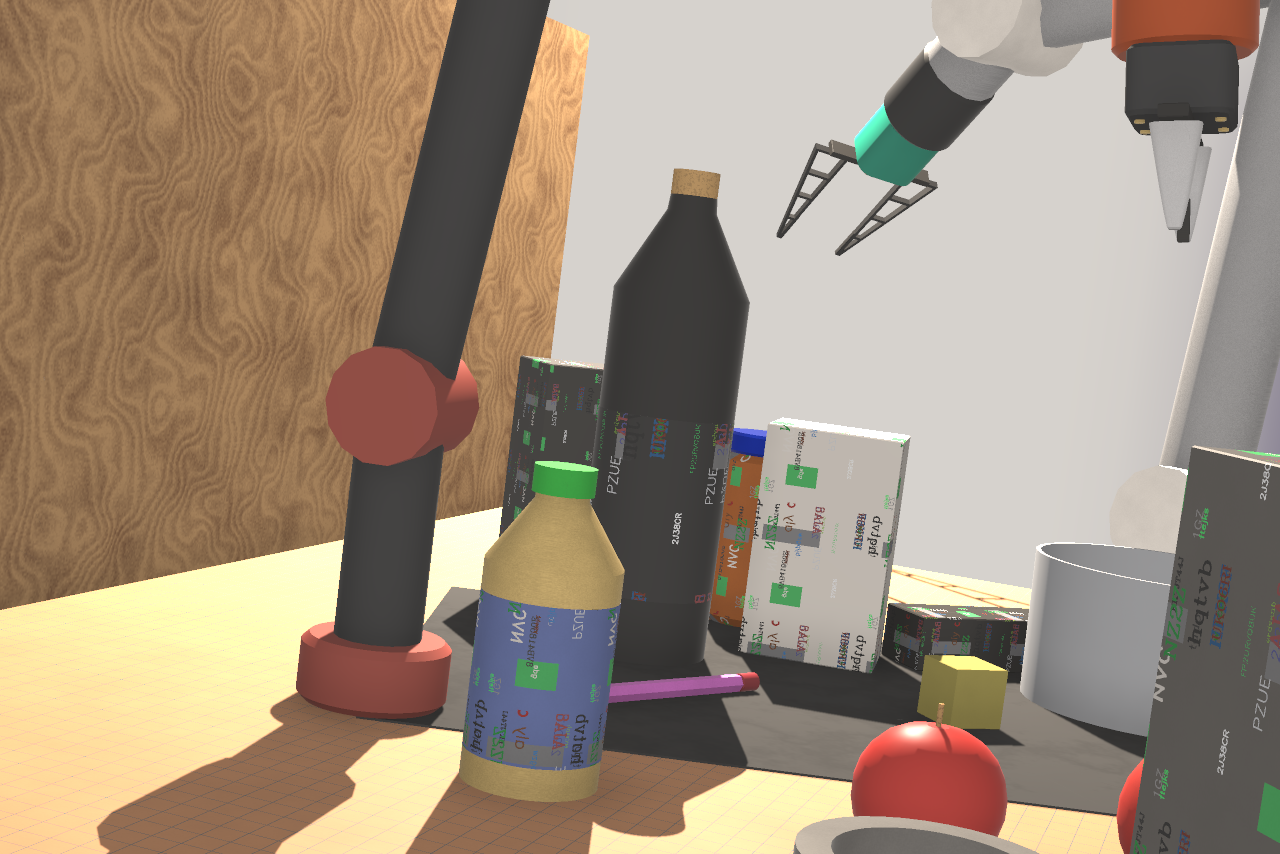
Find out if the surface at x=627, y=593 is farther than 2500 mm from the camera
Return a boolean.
False
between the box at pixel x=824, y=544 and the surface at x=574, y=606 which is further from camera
The box at pixel x=824, y=544
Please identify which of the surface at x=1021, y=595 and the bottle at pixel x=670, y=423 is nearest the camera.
The bottle at pixel x=670, y=423
